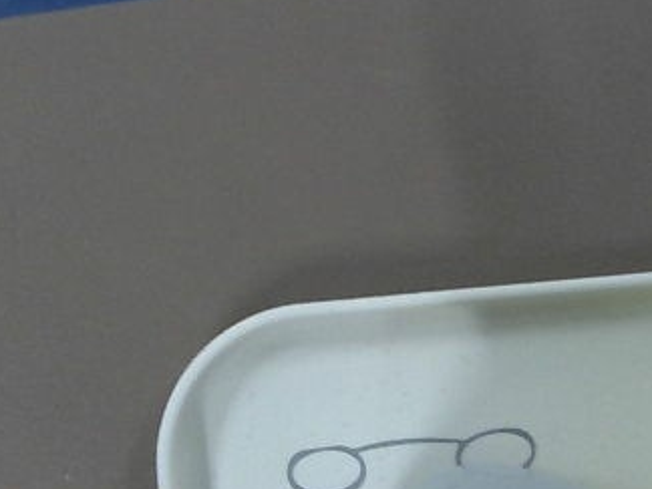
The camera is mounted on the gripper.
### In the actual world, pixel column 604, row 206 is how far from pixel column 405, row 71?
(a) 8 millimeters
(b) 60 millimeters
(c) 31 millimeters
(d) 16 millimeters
(b)

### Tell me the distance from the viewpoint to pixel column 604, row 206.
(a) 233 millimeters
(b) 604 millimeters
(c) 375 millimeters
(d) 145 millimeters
(a)

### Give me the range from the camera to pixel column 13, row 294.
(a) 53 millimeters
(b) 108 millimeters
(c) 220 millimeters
(c)

